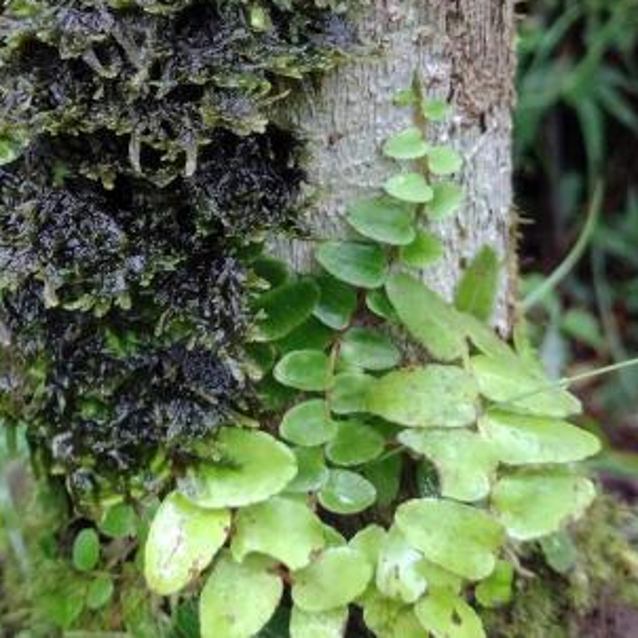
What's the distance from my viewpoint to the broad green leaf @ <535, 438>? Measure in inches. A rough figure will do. About 15 inches.
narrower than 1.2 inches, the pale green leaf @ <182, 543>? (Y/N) Y.
